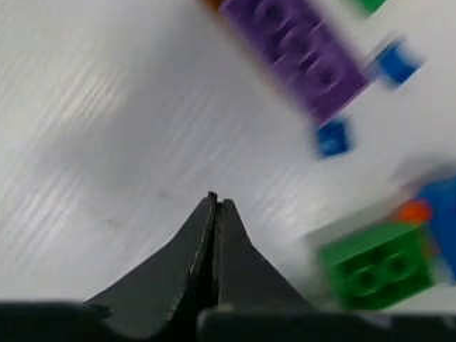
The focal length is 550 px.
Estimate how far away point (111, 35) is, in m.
0.24
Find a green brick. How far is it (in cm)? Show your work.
Pixel: (376, 266)
Endpoints: (332, 285), (425, 248)
Size in pixels = sqrt((425 - 332)**2 + (285 - 248)**2) = 100 px
Physical size ~ 4.7 cm
Distance = focal length * physical size / size in pixels = 550 * 4.7 / 100 = 25.9 cm
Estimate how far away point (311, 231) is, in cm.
26.6
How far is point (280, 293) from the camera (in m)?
0.09
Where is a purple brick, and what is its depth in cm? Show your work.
Pixel: (270, 10)
Endpoints: (269, 67), (323, 20)
Size in pixels = sqrt((323 - 269)**2 + (67 - 20)**2) = 72 px
Physical size ~ 2.9 cm
Distance = focal length * physical size / size in pixels = 550 * 2.9 / 72 = 22.2 cm
